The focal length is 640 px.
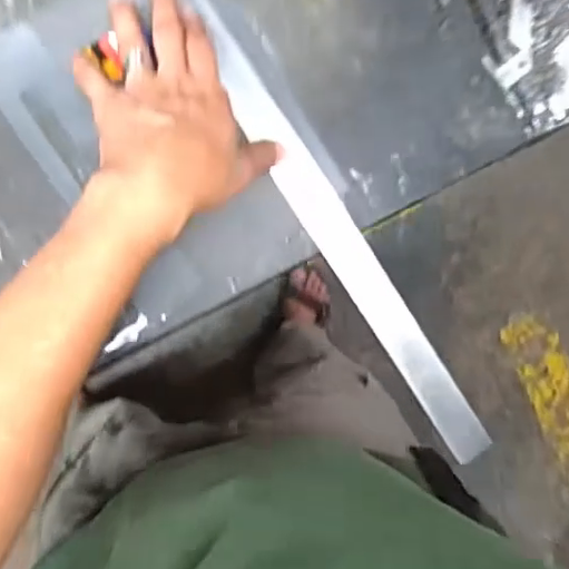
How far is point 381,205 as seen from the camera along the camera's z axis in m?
0.484

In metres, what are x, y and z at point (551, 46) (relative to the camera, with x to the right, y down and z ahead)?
(0.218, -0.195, 0.512)

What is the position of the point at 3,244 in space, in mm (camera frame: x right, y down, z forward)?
(-189, -28, 430)

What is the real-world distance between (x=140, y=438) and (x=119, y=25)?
396 mm

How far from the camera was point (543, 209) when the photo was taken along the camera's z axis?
1.423 meters

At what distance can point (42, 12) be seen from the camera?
16.83 inches

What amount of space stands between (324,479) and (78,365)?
0.152 m

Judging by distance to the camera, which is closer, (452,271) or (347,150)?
(347,150)

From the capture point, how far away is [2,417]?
0.899 feet

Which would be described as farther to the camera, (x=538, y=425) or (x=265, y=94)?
(x=538, y=425)

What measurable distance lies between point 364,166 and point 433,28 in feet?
0.399

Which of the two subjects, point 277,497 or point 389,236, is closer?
point 277,497

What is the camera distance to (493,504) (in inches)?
60.45

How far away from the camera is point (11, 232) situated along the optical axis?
43.1cm

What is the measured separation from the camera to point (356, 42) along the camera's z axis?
0.467m

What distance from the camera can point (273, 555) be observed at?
0.296 meters

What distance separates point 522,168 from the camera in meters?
1.397

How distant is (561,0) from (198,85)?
1.077ft

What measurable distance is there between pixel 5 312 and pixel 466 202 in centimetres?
124.2

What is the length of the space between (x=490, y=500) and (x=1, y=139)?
141.8 cm

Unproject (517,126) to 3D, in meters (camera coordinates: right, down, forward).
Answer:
(0.185, -0.127, 0.505)

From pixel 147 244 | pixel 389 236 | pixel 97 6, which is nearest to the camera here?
pixel 147 244

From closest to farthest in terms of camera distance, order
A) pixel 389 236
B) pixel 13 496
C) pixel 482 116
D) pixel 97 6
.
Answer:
1. pixel 13 496
2. pixel 97 6
3. pixel 482 116
4. pixel 389 236
